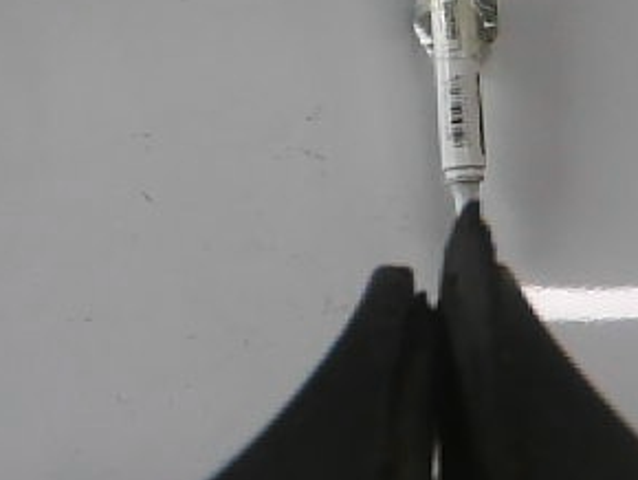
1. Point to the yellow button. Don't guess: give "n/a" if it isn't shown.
n/a
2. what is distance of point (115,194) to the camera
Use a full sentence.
As far as I can tell, point (115,194) is 38.0 cm from the camera.
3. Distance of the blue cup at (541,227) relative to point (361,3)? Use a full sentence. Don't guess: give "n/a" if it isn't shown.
n/a
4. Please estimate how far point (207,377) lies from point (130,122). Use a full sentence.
As the crow flies, point (207,377) to point (130,122) is 9.1 cm.
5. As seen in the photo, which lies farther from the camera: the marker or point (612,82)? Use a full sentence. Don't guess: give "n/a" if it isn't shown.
Between the marker and point (612,82), the one lying at greater depth is point (612,82).
